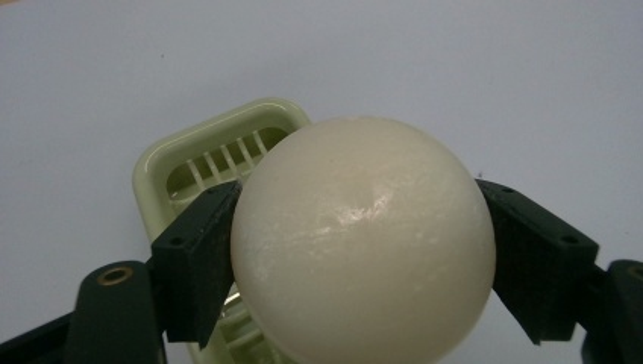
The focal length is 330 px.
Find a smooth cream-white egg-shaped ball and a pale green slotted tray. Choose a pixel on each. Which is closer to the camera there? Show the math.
Smooth cream-white egg-shaped ball: pixel (364, 246), depth ≈ 6.8 cm
Pale green slotted tray: pixel (207, 155), depth ≈ 16.3 cm
Comparison: 6.8 < 16.3
Closer: smooth cream-white egg-shaped ball
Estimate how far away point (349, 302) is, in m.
0.067
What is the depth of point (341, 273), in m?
0.067
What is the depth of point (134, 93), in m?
0.202
